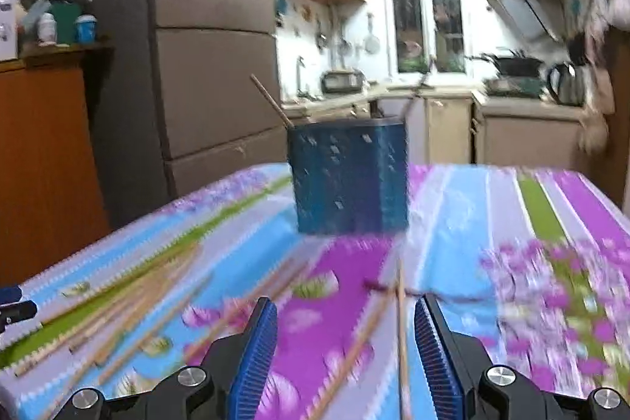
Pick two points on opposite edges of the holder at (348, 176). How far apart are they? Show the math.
True size ≈ 14.1 cm
Edges: (292, 177), (407, 175)
Size in pixels = √((407 - 292)² + (177 - 175)²) = 115 px
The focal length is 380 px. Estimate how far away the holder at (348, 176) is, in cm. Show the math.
Distance = focal length × true size / size in pixels = 380 × 14.1 / 115 = 46.6 cm
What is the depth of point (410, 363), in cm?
24.3
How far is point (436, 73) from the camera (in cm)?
333.9
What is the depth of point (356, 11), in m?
3.212
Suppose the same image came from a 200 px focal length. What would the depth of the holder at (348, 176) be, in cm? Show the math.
Distance = focal length × true size / size in pixels = 200 × 14.1 / 115 = 24.5 cm
